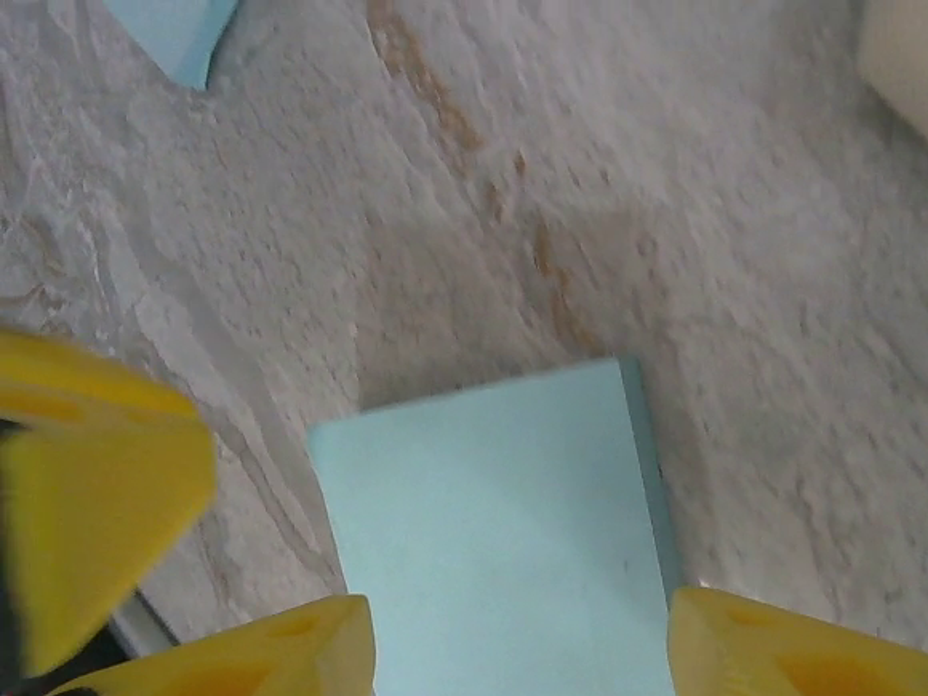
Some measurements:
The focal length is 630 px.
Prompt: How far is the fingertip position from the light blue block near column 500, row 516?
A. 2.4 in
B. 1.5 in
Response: B.

